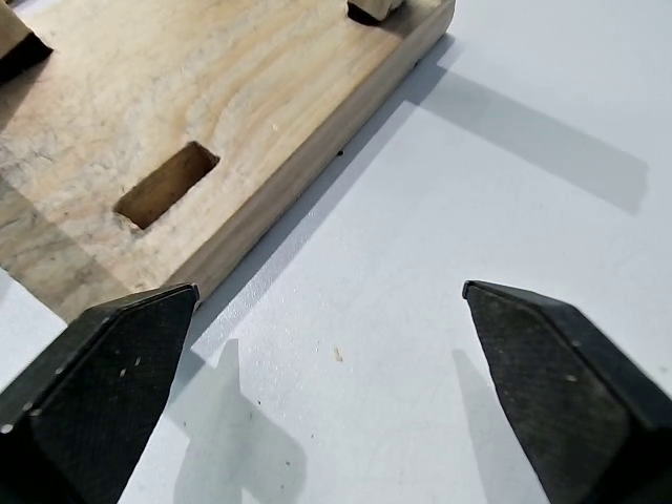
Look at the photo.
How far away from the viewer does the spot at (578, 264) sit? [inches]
5.5 inches.
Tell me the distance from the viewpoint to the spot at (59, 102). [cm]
12.9 centimeters.
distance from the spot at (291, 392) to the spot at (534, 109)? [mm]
195 millimeters.
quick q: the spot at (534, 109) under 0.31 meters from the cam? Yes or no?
Yes.
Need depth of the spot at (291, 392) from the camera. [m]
0.114 meters.
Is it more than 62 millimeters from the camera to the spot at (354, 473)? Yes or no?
Yes.
